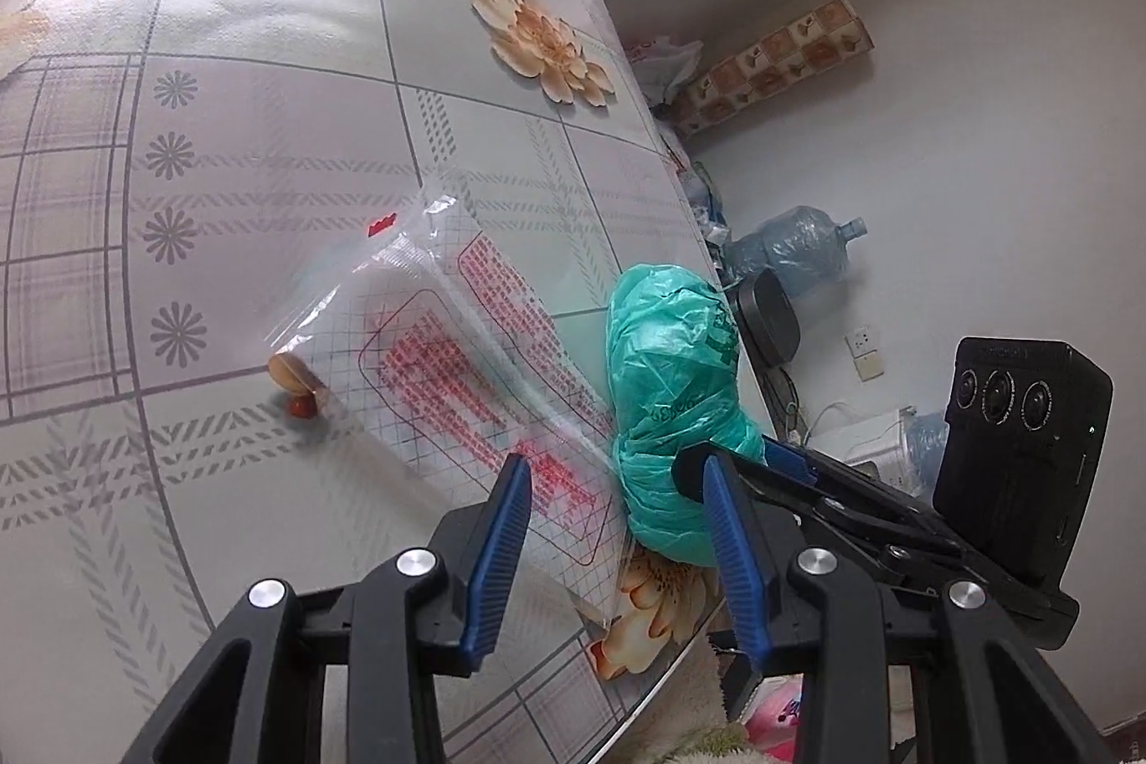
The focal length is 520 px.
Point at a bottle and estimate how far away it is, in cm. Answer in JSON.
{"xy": [797, 244], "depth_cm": 148.7}
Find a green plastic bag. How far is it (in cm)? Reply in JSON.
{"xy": [671, 342], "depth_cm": 16.2}
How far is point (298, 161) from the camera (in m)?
0.124
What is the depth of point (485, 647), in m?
0.064
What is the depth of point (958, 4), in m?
1.189
